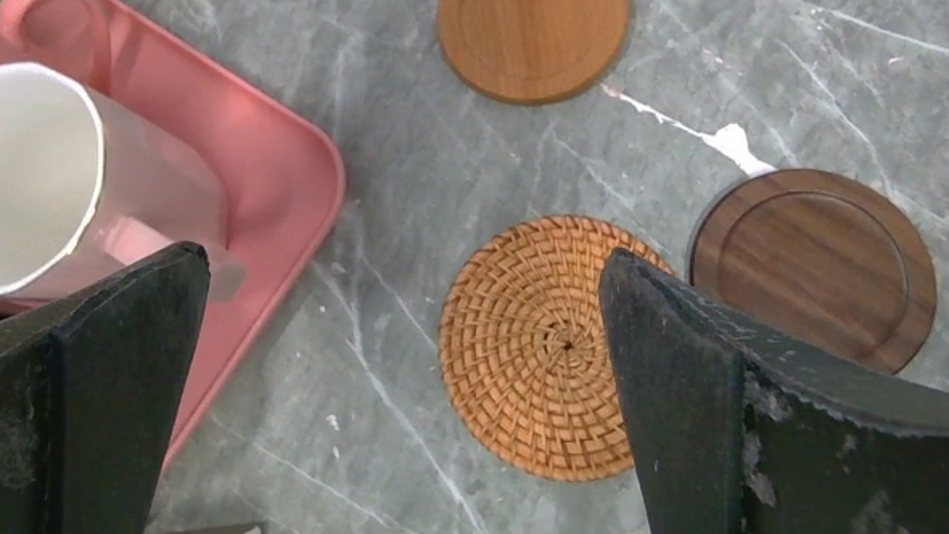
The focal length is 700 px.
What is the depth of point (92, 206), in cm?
22.5
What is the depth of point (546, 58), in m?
0.321
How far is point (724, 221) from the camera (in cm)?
28.7
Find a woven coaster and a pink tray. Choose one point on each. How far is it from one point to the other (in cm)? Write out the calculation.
Woven coaster: at (526, 370), depth ≈ 29.0 cm
Pink tray: at (280, 176), depth ≈ 33.7 cm
Difference across the image ≈ 13.9 cm
Depth difference = 33.7 − 29.0 = 4.7 cm
Distance = √(difference across the image² + depth difference²) = √(13.9² + 4.7²) = 14.7 cm
